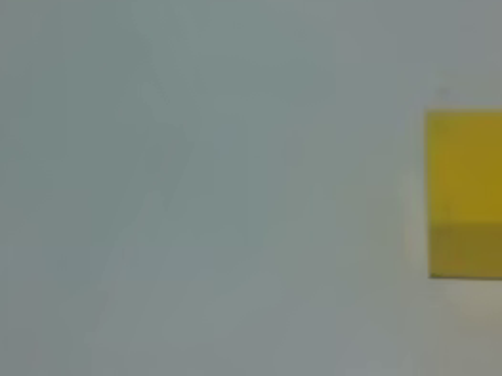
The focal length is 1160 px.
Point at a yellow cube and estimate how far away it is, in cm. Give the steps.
Pixel: (497, 165)
Endpoints: (499, 111), (499, 277)
Span in pixels = 277 - 111 = 166 px
True span ≈ 5.0 cm
Depth = focal length × true span / span in pixels = 1160 × 5.0 / 166 = 34.9 cm
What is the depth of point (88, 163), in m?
0.407
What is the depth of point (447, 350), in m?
0.345
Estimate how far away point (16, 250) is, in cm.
39.0
